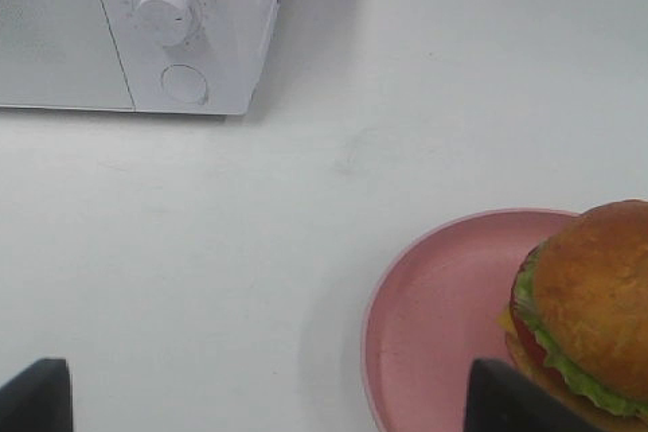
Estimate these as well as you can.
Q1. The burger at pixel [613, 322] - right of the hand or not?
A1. yes

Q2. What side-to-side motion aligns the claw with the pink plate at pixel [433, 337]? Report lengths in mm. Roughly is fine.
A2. 98 millimetres right

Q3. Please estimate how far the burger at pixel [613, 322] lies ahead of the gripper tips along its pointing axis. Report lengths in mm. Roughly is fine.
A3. approx. 152 millimetres

